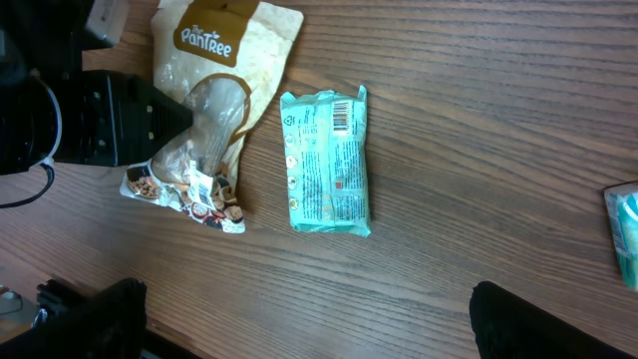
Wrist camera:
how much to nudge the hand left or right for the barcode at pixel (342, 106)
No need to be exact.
Right 2 cm.
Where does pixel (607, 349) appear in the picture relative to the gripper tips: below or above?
Below.
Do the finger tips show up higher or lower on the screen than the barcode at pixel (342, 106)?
Lower.
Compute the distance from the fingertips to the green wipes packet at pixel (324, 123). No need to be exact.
20 cm.
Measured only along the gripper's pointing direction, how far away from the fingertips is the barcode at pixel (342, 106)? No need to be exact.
20 cm.
